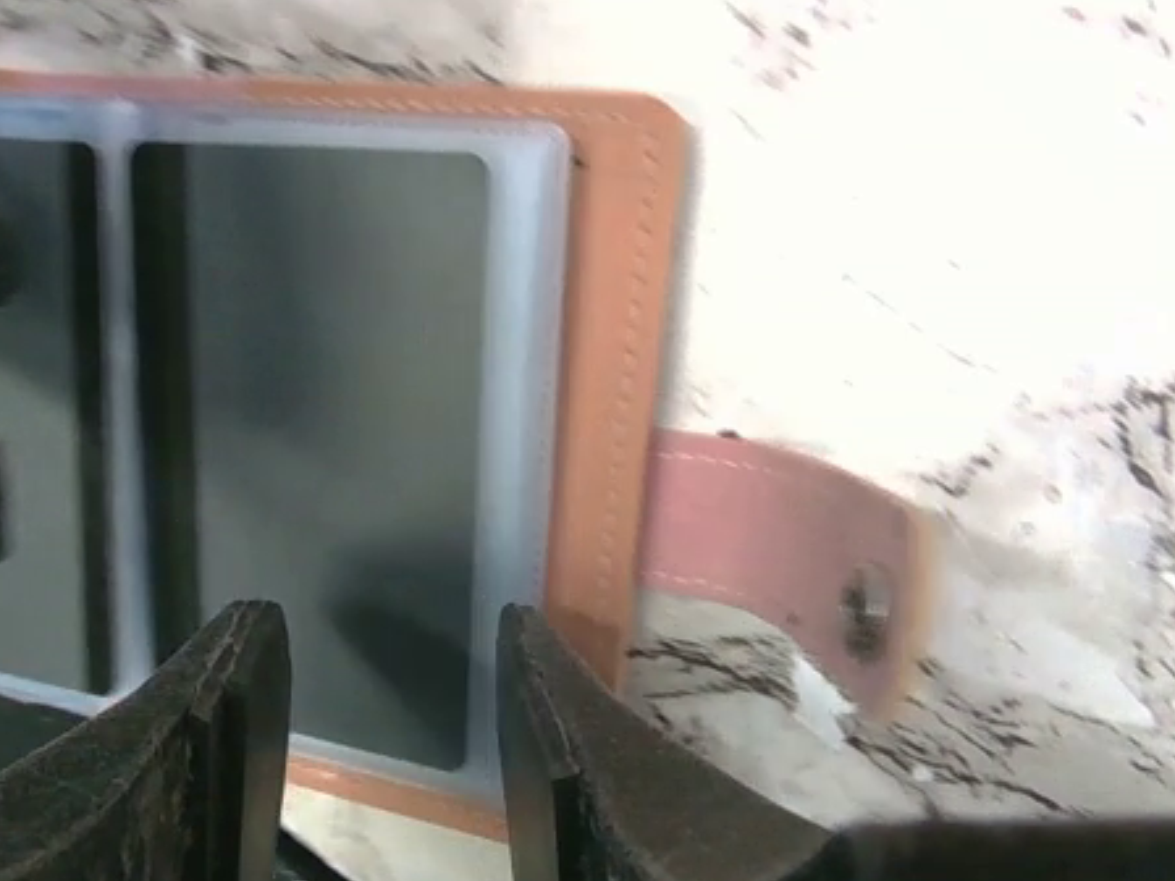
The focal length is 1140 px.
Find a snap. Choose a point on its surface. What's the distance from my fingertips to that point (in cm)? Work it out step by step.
Where the fingertips would meet: at (389, 631), depth ≈ 14.9 cm
Snap: at (866, 612), depth ≈ 14.2 cm
Ahead = object depth - fingertip depth = 14.2 - 14.9 = -0.7 cm
Right of the fingertips ≈ 6.0 cm
Down from the fingertips ≈ -0.3 cm
Distance = √(ahead² + right² + down²) = √((-0.7)² + 6.0² + (-0.3)²) = 6.0 cm
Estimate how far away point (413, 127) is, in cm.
14.1
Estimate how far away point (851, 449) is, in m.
0.139
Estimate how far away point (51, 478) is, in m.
0.174
